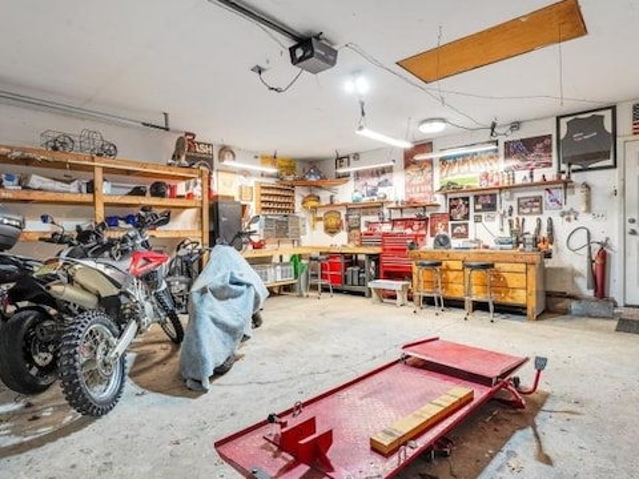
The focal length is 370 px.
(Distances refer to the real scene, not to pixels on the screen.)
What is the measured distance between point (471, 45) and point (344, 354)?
3.16 meters

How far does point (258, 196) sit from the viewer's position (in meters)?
7.45

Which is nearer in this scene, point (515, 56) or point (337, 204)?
point (515, 56)

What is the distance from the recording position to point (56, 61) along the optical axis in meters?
3.44

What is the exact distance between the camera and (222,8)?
9.02ft

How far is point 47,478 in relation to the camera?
170cm

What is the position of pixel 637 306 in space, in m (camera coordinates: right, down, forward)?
(4.30, 0.92, 5.26)

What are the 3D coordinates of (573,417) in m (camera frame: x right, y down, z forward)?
(1.57, 1.11, 2.39)

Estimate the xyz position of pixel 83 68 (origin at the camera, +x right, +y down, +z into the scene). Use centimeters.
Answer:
(-242, -175, 361)

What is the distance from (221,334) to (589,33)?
4125 millimetres

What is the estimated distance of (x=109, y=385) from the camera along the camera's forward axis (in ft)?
7.69

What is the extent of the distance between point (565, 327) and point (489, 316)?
88 cm

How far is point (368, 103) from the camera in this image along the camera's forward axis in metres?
4.90

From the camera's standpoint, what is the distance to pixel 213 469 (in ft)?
5.89

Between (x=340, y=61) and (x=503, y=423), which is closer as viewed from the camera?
(x=503, y=423)

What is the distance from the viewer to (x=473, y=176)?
6409 millimetres

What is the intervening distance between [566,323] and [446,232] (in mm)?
2372

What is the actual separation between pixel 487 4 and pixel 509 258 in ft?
11.0

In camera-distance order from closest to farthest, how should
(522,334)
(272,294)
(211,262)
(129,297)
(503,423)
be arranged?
(503,423)
(129,297)
(211,262)
(522,334)
(272,294)

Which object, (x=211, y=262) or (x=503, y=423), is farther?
(x=211, y=262)

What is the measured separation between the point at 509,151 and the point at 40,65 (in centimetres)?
640

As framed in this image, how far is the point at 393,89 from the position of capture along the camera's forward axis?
4.48 metres

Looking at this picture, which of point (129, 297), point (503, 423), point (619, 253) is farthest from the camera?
point (619, 253)
